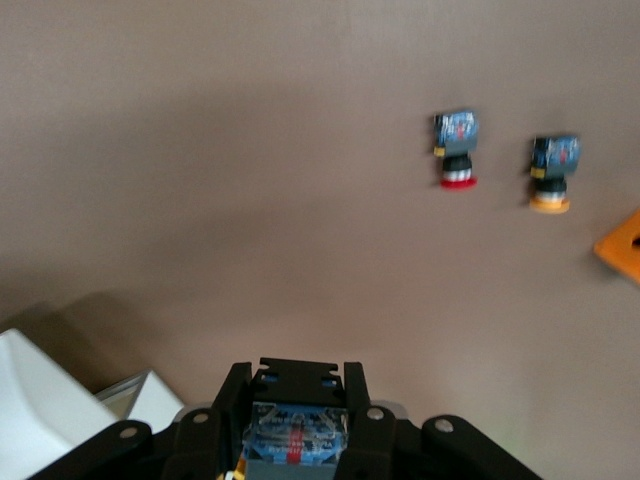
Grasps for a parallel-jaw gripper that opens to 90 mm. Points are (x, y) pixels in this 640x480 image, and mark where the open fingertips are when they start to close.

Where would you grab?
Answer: [[537, 210], [540, 132]]

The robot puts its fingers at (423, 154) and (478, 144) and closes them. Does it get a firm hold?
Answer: Yes

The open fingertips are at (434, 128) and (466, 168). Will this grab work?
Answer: No

